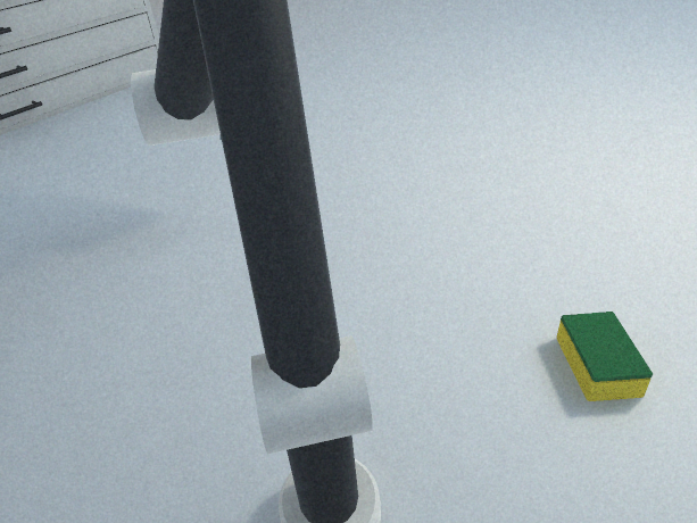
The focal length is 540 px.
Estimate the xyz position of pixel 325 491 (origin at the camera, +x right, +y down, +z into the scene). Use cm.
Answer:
(-1.9, 18.9, 45.6)

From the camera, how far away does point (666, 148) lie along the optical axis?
1.040 metres

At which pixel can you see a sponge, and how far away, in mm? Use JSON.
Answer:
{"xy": [603, 357], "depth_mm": 615}

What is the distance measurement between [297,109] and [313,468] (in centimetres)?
27.8

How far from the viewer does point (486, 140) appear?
111.6 cm

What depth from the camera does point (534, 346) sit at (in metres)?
0.686

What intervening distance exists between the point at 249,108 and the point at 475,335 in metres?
0.486

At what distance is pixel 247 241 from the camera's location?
13.97 inches

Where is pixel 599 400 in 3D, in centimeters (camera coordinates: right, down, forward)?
(27.8, 15.3, 61.8)

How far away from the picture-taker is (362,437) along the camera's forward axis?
602mm

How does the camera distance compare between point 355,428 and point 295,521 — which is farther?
point 295,521

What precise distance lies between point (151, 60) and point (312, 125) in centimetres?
63.8

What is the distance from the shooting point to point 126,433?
62.2 centimetres

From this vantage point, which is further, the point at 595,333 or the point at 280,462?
the point at 595,333

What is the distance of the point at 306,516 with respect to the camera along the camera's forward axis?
0.498m

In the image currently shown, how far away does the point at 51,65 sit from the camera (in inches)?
52.62

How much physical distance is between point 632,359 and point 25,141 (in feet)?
4.435

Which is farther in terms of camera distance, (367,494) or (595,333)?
(595,333)
